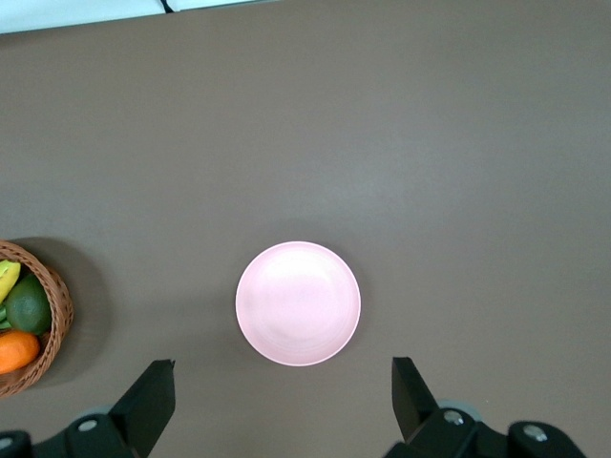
**Question:** In the real world, how wide is the pink plate? Measure in cm.
**Answer:** 19.7 cm.

**Question:** What's the distance to the basket from the camera position? Measure in cm.
**Answer:** 55.0 cm.

**Question:** please estimate depth for the banana
Measure in cm.
**Answer:** 53.9 cm.

**Question:** How far from the camera would you say the pink plate is? Measure in cm.
**Answer:** 59.9 cm.

